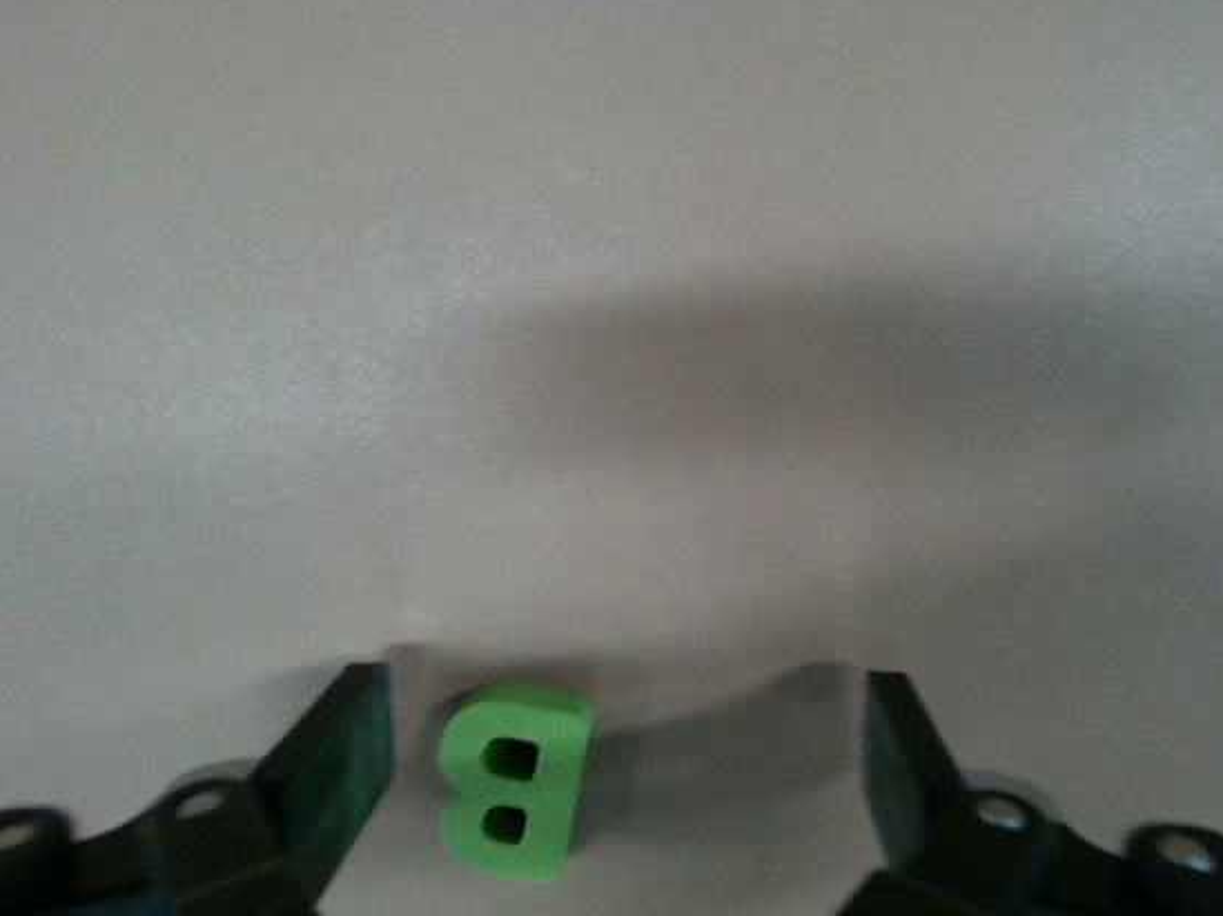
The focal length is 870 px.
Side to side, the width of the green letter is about 2.4 centimetres.
